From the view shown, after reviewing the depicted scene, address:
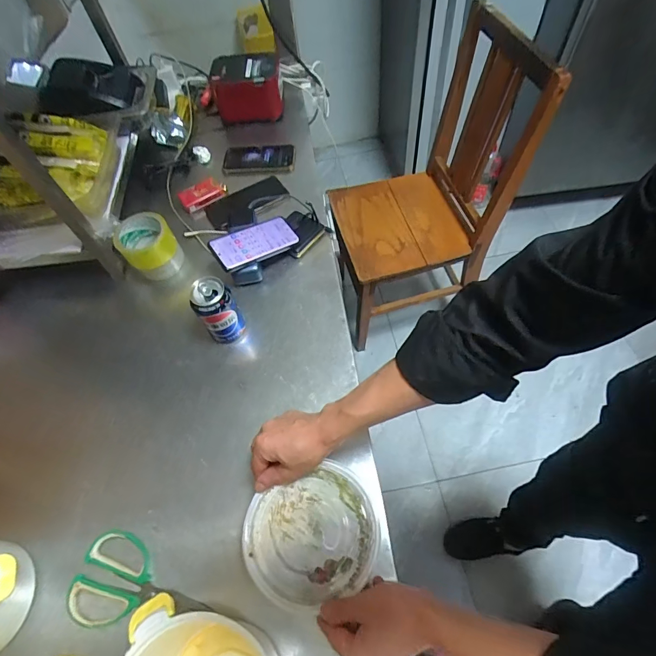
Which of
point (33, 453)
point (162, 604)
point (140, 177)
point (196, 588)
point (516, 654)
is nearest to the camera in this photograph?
point (516, 654)

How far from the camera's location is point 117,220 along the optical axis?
0.76 m

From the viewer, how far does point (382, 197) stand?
1.33m

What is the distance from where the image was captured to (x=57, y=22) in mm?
1346

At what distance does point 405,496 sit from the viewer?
1244mm

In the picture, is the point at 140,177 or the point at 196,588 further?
the point at 140,177

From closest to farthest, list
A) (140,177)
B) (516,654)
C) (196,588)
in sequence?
(516,654)
(196,588)
(140,177)

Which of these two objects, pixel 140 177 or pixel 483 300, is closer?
pixel 483 300

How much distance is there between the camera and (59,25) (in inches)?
53.22

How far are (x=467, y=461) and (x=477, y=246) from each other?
67.4 centimetres

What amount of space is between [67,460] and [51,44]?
4.771ft

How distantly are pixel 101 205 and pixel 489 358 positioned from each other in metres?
0.74

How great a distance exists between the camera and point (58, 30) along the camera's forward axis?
4.496 feet

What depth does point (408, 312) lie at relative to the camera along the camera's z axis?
5.238 feet

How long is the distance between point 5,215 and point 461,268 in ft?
3.82

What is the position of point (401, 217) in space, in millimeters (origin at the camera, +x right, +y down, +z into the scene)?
(232, -345, 1266)

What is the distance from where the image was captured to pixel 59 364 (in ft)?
2.61

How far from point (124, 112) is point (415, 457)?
1.21m

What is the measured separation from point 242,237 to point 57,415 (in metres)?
0.50

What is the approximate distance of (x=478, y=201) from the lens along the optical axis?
182.9 centimetres

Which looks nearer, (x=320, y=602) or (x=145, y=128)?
(x=320, y=602)

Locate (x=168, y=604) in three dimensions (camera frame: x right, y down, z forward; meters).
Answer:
(-0.169, 0.293, 0.427)

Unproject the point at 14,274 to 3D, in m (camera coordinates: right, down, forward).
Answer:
(-0.617, -0.105, 0.794)
